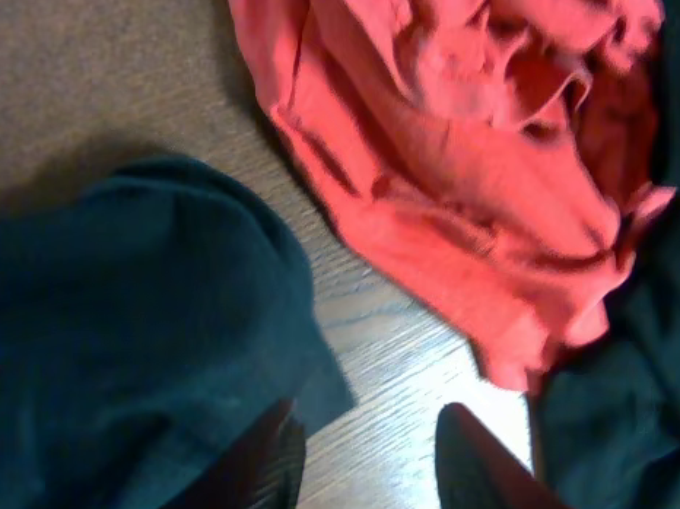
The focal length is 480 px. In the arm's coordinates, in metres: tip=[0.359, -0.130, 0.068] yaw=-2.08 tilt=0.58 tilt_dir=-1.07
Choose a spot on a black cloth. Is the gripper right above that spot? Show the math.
Black cloth: pixel (679, 428)
Where the gripper would land: (300, 365)
Gap right in the picture ≈ 0.148 m
Gap up in the picture ≈ -0.030 m
Picture right, in the arm's axes = (cos(yaw), sin(yaw)) = (cos(-2.08), sin(-2.08)) = (-0.487, -0.873)
Picture up, in the arm's axes = (-sin(yaw), cos(yaw)) = (0.873, -0.487)
Move = gap right × picture right + gap up × picture up = 0.148 × (-0.487, -0.873) + (-0.030) × (0.873, -0.487) = (-0.098, -0.115) m
Goal = tip + move = (0.359, -0.130) + (-0.098, -0.115) = (0.261, -0.245) m
Distance to move = √((-0.098)² + (-0.115)²) = 0.151 m
Lined up (within 0.02 m)? 0.151 ≥ 0.02, so no
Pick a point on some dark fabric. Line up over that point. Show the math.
Dark fabric: pixel (114, 334)
Where the gripper would land: (300, 365)
Gap right in the picture ≈ -0.056 m
Gap up in the picture ≈ 0.014 m
Picture right, in the arm's axes = (cos(yaw), sin(yaw)) = (cos(-2.08), sin(-2.08)) = (-0.487, -0.873)
Picture up, in the arm's axes = (-sin(yaw), cos(yaw)) = (0.873, -0.487)
Move = gap right × picture right + gap up × picture up = -0.056 × (-0.487, -0.873) + 0.014 × (0.873, -0.487) = (0.039, 0.042) m
Goal = tip + move = (0.359, -0.130) + (0.039, 0.042) = (0.398, -0.088) m
Distance to move = √(0.039² + 0.042²) = 0.057 m
Lined up before moving (within 0.02 m)? 0.057 ≥ 0.02, so no
